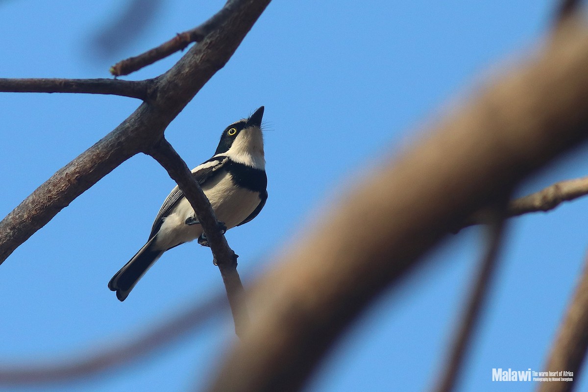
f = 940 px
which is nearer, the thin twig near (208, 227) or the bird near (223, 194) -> the thin twig
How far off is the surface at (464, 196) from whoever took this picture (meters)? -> 0.214 meters
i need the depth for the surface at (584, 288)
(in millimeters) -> 282 millimeters
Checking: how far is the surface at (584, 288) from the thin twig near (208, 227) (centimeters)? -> 18.2 centimeters
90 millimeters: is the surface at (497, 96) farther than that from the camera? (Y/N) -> Y
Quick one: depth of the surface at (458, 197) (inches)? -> 8.4 inches
